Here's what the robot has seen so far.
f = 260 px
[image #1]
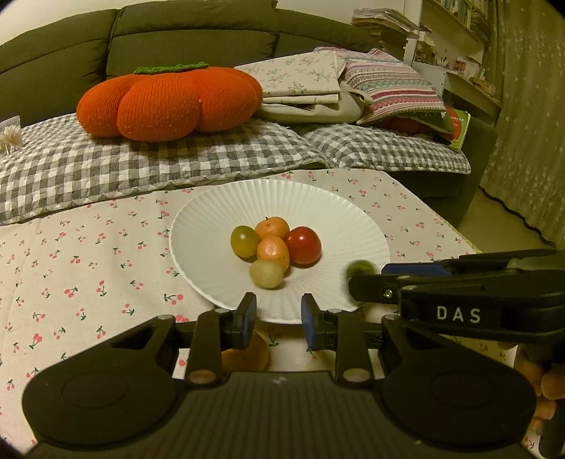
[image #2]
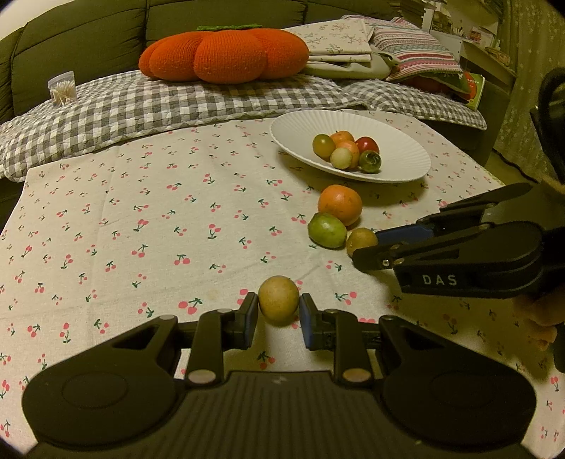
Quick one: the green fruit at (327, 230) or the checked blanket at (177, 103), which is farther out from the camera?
the checked blanket
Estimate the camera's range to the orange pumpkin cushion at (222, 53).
0.352 metres
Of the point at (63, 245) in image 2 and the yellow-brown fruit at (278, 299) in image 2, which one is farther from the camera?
the point at (63, 245) in image 2
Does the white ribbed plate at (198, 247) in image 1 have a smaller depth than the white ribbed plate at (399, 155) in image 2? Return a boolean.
true
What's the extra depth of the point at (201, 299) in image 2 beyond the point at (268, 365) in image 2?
0.031 metres
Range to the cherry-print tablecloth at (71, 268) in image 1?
0.219 metres
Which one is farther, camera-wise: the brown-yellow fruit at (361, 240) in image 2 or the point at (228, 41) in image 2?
the point at (228, 41) in image 2
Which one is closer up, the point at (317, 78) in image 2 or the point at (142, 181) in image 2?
the point at (142, 181) in image 2
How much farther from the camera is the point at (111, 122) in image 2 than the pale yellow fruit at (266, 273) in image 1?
0.120 metres
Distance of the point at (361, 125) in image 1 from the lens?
0.605 metres
